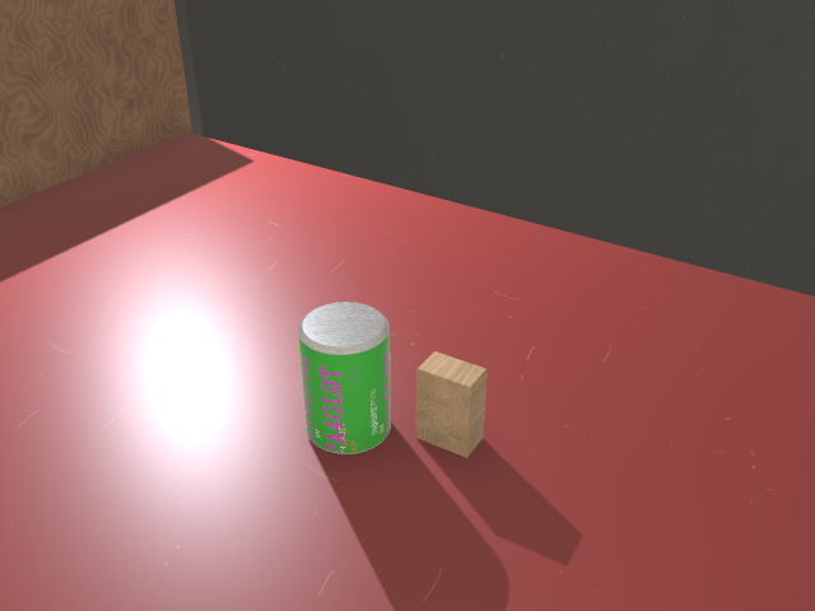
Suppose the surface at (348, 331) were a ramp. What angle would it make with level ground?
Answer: 0°
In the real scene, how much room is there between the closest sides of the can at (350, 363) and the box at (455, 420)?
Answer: 2.3 centimeters
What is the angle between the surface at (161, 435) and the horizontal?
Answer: 0°
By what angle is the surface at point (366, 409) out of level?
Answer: 90°
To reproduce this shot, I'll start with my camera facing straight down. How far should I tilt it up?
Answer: 58°
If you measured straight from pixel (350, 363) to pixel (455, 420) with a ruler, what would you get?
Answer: 10.3 centimeters
